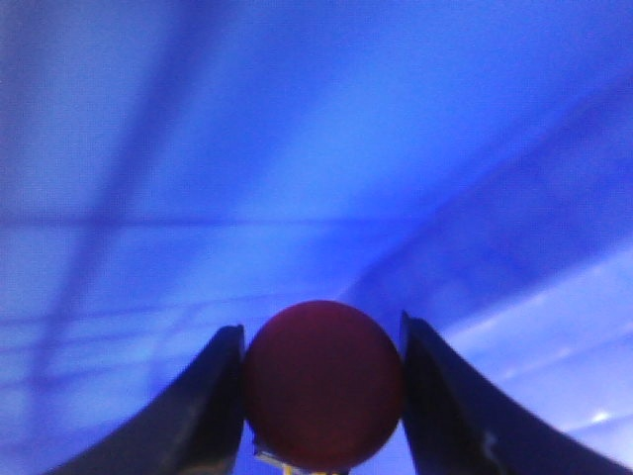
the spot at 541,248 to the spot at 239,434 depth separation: 7 cm
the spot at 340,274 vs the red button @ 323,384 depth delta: 12 cm
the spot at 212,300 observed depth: 21 cm
